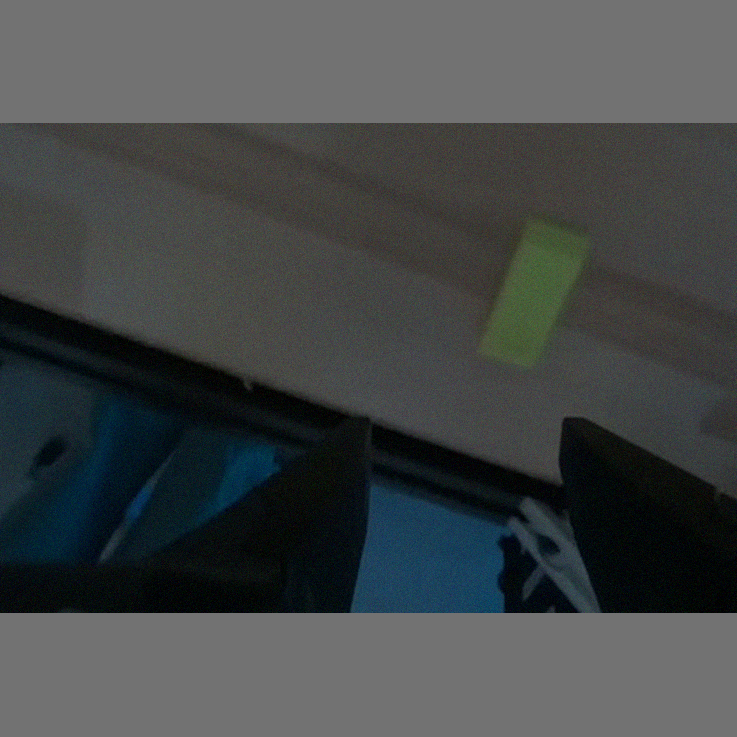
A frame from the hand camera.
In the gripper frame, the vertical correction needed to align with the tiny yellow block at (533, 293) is 0.7 cm up.
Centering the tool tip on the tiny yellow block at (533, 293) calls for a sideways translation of 2.7 cm to the right.
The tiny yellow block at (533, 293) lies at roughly 18.1 cm from the camera.
